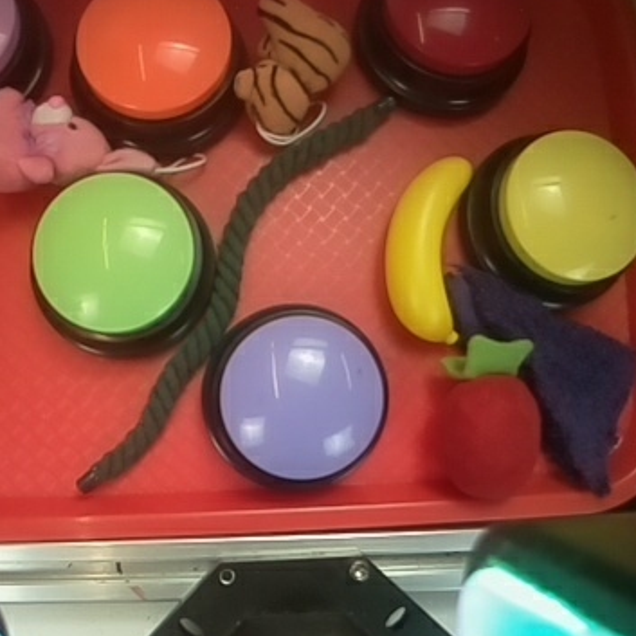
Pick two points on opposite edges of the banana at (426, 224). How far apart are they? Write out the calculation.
Real size ~ 8.4 cm
Endpoints: (414, 335), (433, 163)
Size in pixels = sqrt((433 - 414)**2 + (335 - 163)**2) = 173 px
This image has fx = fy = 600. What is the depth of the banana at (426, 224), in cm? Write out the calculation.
Distance from the camera = focal length * real size / size in pixels = 600 * 8.4 / 173 = 29.1 cm
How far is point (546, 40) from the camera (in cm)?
29.8
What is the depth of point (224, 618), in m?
0.266
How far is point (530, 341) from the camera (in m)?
0.273
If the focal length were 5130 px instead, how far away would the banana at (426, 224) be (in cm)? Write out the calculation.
Distance from the camera = focal length * real size / size in pixels = 5130 * 8.4 / 173 = 249.1 cm
